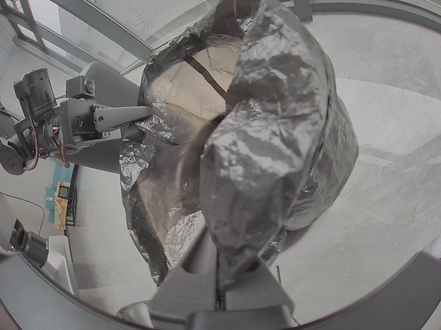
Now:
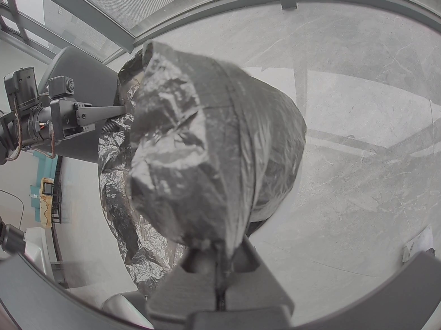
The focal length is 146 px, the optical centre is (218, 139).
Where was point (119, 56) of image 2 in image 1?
[136, 68]
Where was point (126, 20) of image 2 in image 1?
[141, 31]
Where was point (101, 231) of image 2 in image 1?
[118, 238]
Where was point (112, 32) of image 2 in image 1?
[129, 44]
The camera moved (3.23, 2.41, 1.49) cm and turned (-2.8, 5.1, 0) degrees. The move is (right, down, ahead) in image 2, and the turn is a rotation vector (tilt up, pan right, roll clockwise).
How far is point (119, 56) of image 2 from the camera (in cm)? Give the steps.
In image 1: (136, 68)
Lens distortion: too large to triangulate
Depth by eye ≈ 145.8 cm
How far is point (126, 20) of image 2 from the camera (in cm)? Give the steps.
In image 1: (141, 31)
Lens distortion: too large to triangulate
Depth by eye ≈ 95.5 cm
